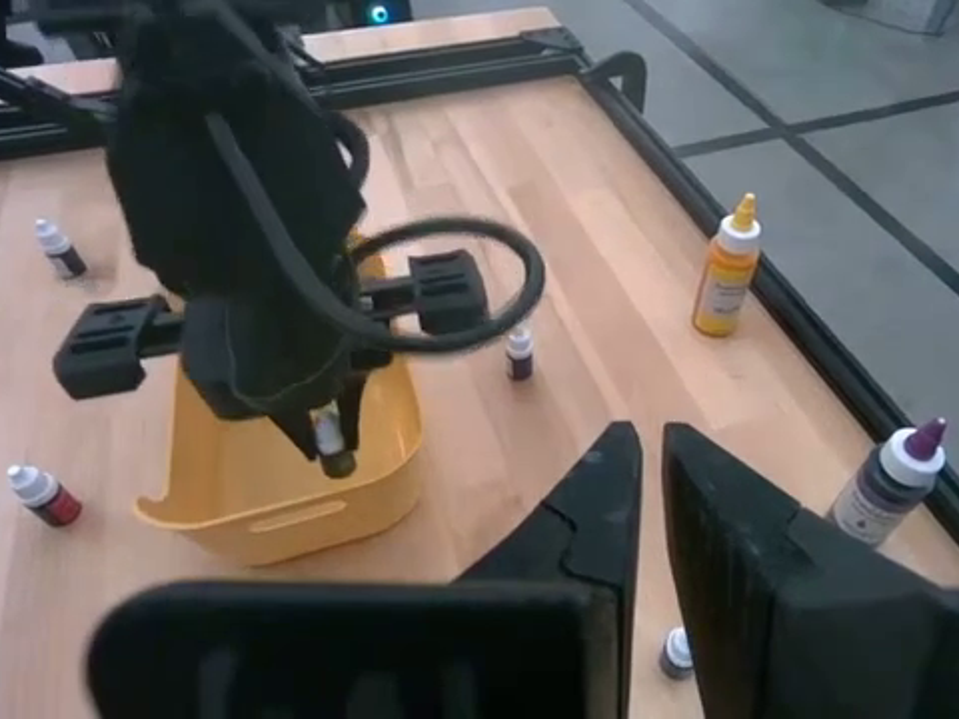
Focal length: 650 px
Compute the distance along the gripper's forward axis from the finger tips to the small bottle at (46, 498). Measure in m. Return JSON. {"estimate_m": 0.216}
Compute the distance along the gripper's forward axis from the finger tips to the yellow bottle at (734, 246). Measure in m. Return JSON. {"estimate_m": 0.352}
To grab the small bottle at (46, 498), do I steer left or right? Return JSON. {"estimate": "left"}
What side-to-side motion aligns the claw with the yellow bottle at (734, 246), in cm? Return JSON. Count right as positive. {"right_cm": 9.7}
